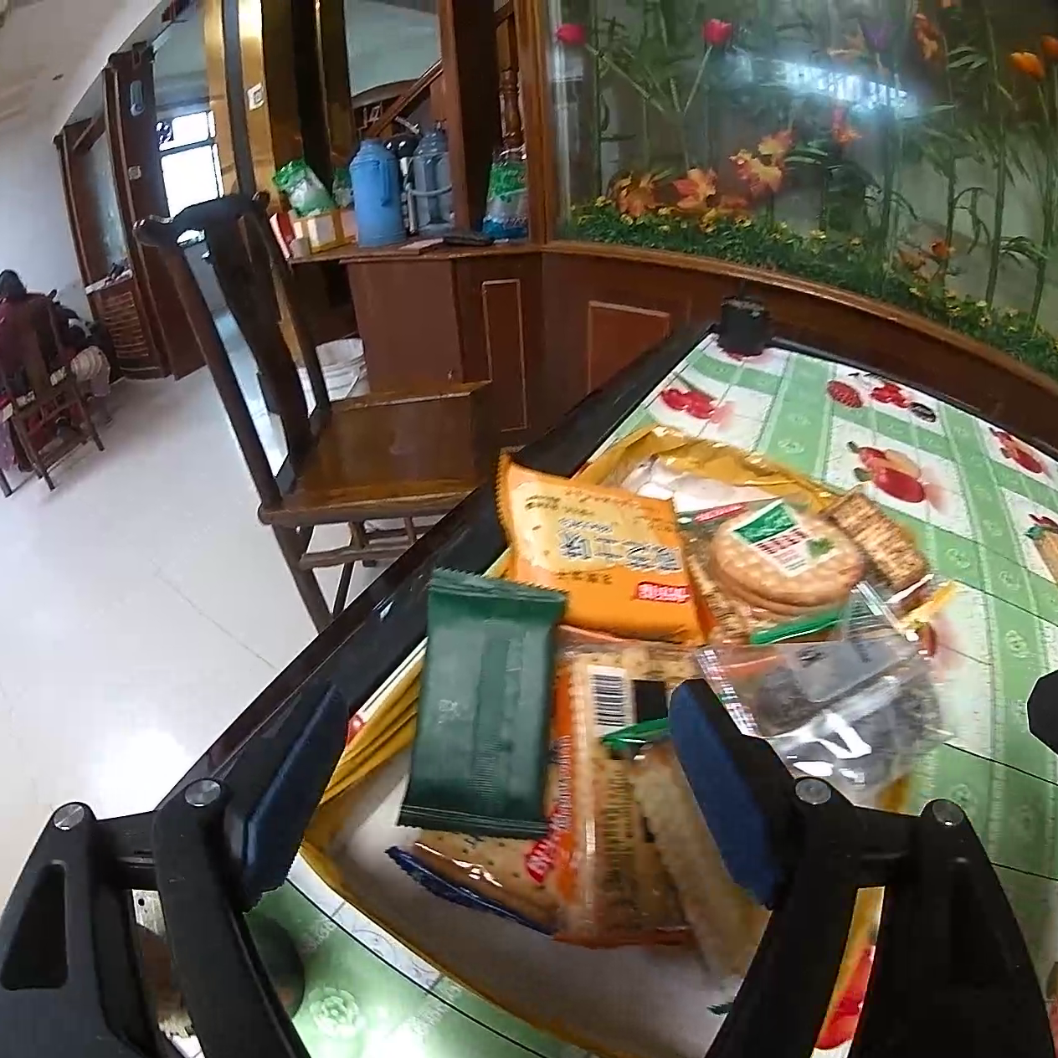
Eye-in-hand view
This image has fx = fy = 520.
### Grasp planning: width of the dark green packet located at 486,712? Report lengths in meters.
Roughly 0.044 meters.

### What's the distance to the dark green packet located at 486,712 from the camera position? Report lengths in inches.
Roughly 6.6 inches.

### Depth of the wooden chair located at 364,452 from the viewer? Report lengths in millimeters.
Roughly 898 millimeters.

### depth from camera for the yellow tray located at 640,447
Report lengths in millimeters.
Roughly 291 millimeters.

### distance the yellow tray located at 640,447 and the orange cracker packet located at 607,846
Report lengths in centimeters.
Roughly 22.1 centimeters.

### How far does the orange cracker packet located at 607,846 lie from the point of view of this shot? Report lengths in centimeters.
Roughly 13.4 centimeters.

